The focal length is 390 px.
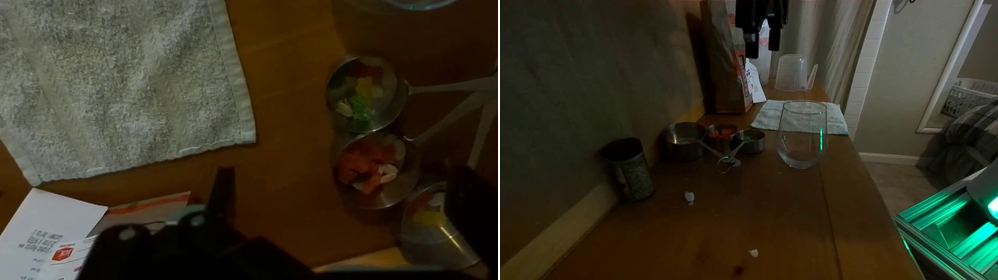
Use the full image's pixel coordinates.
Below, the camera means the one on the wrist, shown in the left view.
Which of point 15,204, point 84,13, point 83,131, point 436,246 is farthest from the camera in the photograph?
point 15,204

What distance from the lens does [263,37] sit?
0.315 meters

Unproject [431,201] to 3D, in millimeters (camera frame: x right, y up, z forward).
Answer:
(155, -53, 330)

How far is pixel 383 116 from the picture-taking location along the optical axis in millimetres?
315

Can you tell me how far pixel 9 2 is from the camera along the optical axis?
1.032 feet

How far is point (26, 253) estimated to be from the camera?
348 millimetres

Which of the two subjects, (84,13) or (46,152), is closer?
(84,13)

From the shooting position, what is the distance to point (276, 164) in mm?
362

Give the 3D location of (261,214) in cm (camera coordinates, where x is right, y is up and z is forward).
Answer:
(1.3, -7.3, 38.6)

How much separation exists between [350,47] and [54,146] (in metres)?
0.274

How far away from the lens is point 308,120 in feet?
1.123

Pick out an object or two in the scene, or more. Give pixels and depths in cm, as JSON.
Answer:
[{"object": "towel", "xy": [99, 58], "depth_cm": 32.9}]

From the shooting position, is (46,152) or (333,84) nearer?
(333,84)

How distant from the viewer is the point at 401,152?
0.330 meters

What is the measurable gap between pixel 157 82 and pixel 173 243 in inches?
9.42

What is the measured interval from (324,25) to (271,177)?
14.5cm

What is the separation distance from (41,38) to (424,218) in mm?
349

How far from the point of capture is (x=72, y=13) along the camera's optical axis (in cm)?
31.4
